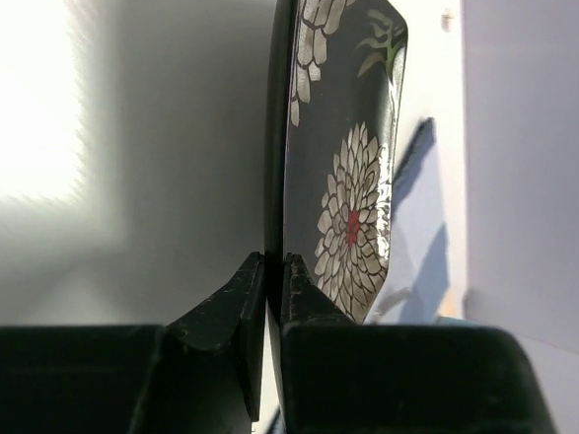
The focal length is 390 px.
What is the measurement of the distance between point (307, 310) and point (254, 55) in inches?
5.50

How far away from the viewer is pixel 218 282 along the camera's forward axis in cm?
19.6

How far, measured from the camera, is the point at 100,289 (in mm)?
153

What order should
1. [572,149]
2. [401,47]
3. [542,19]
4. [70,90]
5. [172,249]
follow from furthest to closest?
[572,149]
[542,19]
[401,47]
[172,249]
[70,90]

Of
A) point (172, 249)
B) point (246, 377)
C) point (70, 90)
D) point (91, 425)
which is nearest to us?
point (91, 425)

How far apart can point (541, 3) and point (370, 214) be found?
346 millimetres

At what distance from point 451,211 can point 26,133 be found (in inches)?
23.52

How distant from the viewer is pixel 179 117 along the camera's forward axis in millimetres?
161

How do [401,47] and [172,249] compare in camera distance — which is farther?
[401,47]

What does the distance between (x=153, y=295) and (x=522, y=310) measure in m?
0.979

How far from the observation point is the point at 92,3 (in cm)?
12.9

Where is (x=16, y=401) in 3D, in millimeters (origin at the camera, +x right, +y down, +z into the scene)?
(-21, 14, 30)

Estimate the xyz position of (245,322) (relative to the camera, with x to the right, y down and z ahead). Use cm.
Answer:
(-0.9, 2.2, 8.2)

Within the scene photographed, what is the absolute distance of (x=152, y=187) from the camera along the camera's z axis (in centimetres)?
15.9

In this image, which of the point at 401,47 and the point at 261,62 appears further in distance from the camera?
the point at 401,47

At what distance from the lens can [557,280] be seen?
0.758 m

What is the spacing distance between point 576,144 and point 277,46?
0.560 meters

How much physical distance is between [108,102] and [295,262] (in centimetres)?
8.8

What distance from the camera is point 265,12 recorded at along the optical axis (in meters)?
0.184

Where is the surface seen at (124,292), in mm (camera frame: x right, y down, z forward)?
(-69, 31, 161)

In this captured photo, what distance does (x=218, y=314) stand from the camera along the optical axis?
0.087 m

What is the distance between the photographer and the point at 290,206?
16.7 centimetres

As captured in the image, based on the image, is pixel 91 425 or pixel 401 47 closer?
pixel 91 425
